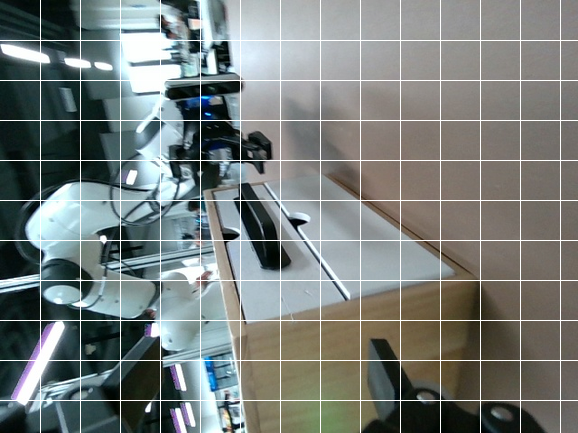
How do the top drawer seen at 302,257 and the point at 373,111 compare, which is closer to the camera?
the top drawer seen at 302,257

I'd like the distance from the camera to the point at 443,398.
10.5 centimetres

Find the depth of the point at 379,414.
13.0 centimetres

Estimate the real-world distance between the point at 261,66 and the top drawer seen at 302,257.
75.6 centimetres

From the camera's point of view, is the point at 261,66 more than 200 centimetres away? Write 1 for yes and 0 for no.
0

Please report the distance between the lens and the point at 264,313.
25.8 centimetres

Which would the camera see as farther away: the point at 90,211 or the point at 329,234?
the point at 90,211

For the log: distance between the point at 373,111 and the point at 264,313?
27.7 centimetres

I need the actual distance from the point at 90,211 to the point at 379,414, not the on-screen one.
70.0 centimetres

